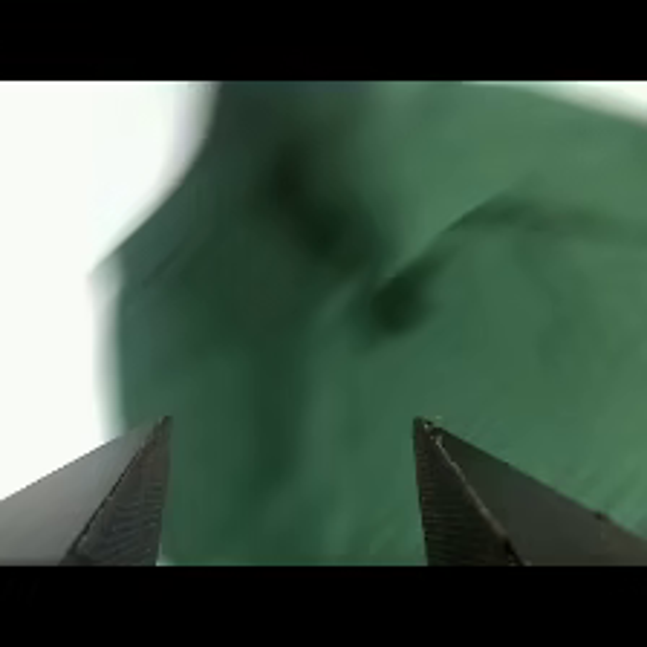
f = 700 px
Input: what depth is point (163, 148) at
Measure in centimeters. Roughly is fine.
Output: Approximately 32 centimeters.
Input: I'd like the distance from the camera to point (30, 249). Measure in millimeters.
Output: Looks like 296 millimeters.
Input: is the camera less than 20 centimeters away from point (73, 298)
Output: no
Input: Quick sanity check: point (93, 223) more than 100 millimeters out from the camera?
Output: yes
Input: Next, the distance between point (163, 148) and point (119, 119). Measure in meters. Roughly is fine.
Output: About 0.02 meters.
